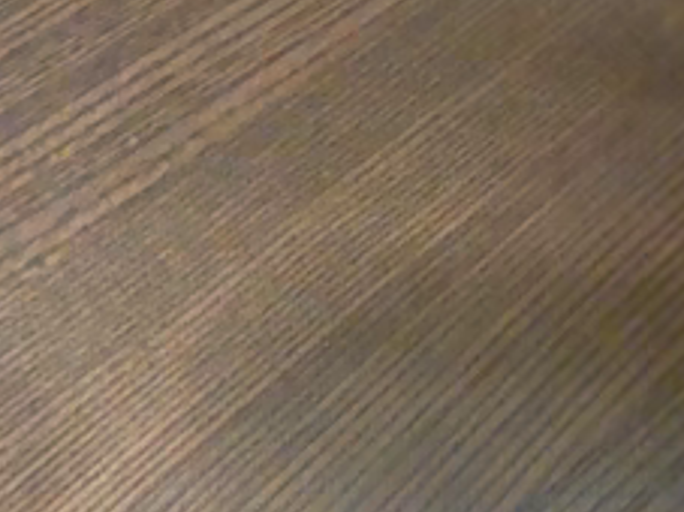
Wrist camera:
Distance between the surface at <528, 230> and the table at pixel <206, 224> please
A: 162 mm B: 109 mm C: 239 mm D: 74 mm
D: 74 mm
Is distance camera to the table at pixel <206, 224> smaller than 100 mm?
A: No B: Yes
A: No
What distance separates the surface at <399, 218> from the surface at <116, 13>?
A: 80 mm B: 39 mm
A: 80 mm
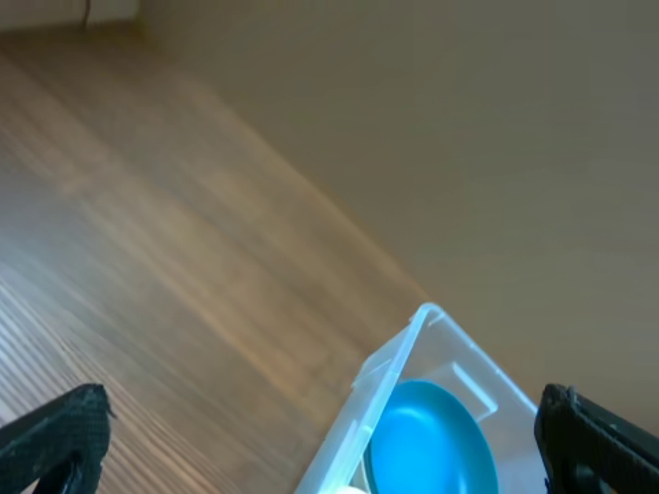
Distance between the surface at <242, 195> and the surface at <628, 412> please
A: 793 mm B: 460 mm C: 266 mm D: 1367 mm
A: 793 mm
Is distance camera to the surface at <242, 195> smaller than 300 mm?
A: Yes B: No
B: No
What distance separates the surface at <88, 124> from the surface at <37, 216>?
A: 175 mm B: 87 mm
A: 175 mm
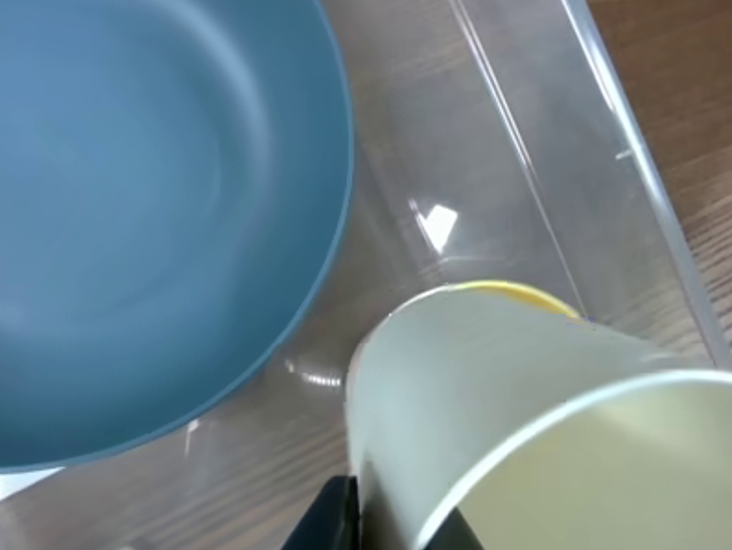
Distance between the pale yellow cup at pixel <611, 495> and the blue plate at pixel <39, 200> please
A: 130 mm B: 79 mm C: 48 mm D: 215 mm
D: 215 mm
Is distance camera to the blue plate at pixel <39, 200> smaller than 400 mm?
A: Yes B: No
A: Yes
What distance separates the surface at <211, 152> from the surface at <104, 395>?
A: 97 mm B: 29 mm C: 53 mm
A: 97 mm
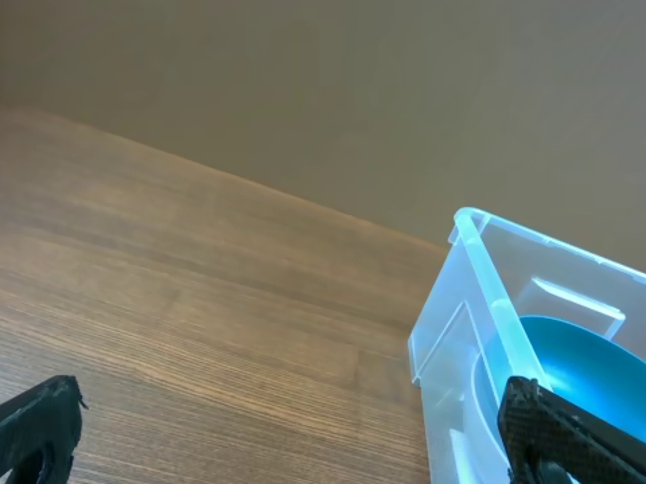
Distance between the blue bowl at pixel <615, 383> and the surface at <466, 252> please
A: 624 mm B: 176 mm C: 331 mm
B: 176 mm
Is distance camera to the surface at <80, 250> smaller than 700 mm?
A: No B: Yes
B: Yes
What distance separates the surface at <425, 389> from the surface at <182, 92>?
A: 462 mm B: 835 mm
A: 462 mm
